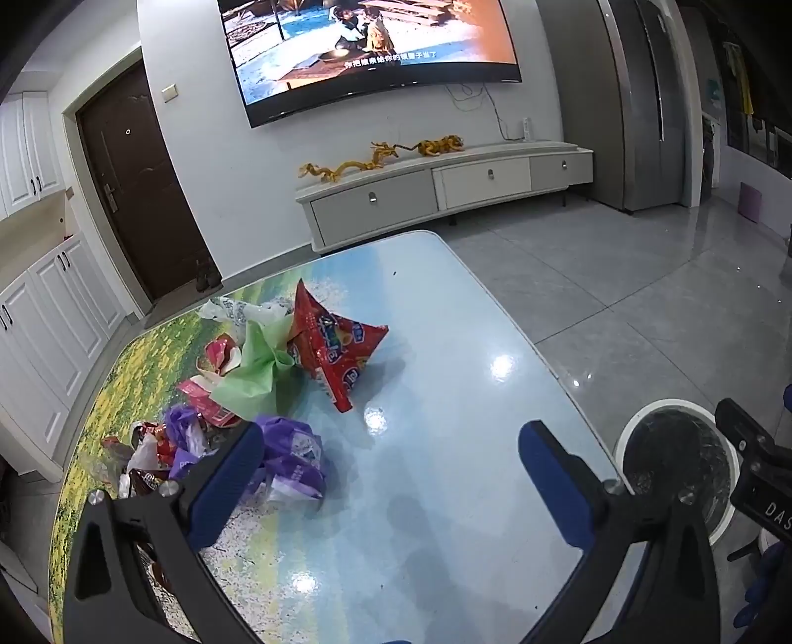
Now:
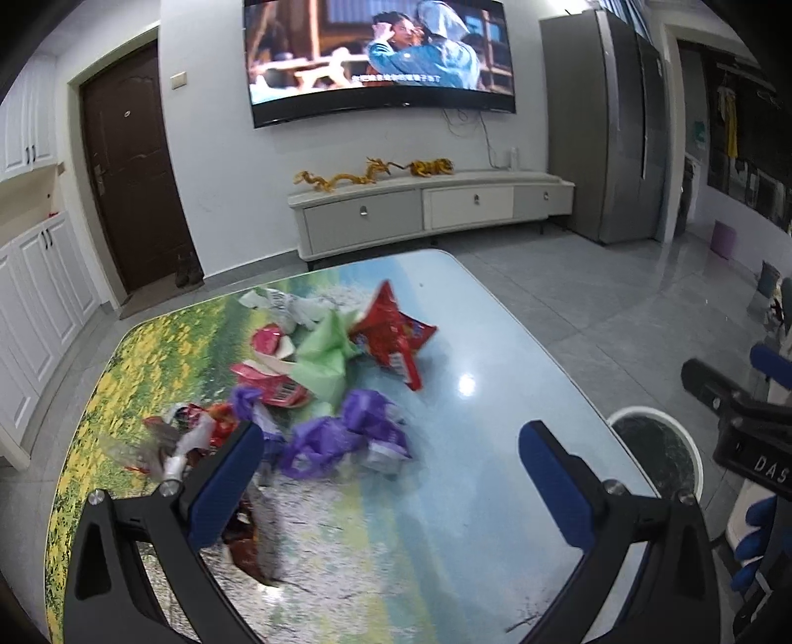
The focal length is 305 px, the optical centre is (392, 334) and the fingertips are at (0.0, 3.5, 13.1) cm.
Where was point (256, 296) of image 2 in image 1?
[214, 306]
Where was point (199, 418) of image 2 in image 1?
[144, 438]
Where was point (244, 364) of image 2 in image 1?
[191, 381]
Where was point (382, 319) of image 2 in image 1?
[302, 328]
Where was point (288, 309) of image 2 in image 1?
[238, 317]
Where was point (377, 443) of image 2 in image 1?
[279, 479]
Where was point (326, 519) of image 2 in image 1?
[243, 551]
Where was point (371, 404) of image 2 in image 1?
[271, 436]
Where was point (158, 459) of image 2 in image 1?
[116, 476]
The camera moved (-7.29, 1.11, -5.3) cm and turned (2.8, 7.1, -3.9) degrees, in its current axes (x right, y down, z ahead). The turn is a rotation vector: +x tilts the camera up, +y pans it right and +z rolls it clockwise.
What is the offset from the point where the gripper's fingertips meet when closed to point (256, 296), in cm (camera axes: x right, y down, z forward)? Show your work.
In image 1: (214, 306)
Lens distortion: too large to triangulate
Estimated depth ≈ 31.4 cm
Right of the camera ≈ -15.1 cm
Down from the camera ≈ -4.2 cm
From the fingertips = (right, down, depth) − fingertips = (-15.1, -4.2, 31.4) − (0.0, 3.5, 13.1) = (-15.1, -7.7, 18.3) cm
Between the fingers? no
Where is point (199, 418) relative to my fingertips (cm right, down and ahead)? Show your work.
In image 1: (144, 438)
Lens distortion: too large to triangulate
Estimated depth ≈ 19.4 cm
Right of the camera ≈ -14.8 cm
Down from the camera ≈ 6.5 cm
From the fingertips = (right, down, depth) − fingertips = (-14.8, 6.5, 19.4) − (0.0, 3.5, 13.1) = (-14.8, 3.0, 6.3) cm
Between the fingers? no
